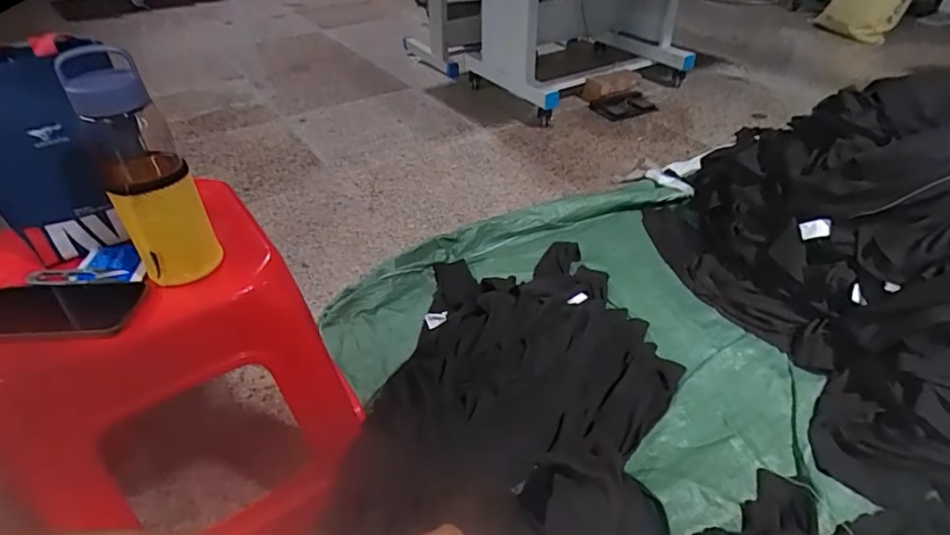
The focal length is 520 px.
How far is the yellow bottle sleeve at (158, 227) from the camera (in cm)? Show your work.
Opposite edges: (137, 158), (194, 282)
Physical size ≈ 14.4 cm
Size in pixels = sqrt((194 - 137)^2 + (282 - 158)^2) = 136 px
Depth = focal length * physical size / size in pixels = 520 * 14.4 / 136 = 55.1 cm
